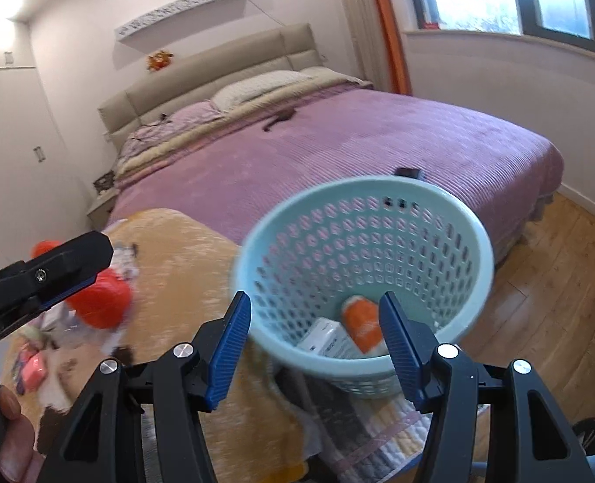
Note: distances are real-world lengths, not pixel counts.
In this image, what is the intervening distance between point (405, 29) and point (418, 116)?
135.9 cm

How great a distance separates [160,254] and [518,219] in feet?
3.236

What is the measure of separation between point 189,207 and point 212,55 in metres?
1.603

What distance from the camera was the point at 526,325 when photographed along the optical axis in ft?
2.252

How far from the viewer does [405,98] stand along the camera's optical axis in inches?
47.68

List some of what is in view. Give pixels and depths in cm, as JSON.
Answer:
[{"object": "pale blue perforated basket", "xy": [364, 264], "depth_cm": 43.0}]

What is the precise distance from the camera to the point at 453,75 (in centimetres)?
140.4

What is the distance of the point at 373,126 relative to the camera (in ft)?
3.175

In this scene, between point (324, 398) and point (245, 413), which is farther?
point (324, 398)

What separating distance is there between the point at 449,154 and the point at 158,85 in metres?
2.047

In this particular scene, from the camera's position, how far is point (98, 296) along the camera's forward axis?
0.215 meters

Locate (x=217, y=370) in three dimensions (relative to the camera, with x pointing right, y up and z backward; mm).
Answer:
(-27, -43, -80)

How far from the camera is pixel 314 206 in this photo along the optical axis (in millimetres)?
368

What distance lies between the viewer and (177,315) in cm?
23.3

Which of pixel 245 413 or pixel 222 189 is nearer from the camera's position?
pixel 245 413

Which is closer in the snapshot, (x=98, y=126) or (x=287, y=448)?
(x=287, y=448)

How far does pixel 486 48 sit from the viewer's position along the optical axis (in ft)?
3.374

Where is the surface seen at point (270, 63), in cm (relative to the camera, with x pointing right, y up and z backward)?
(-25.3, 146.6, -187.7)
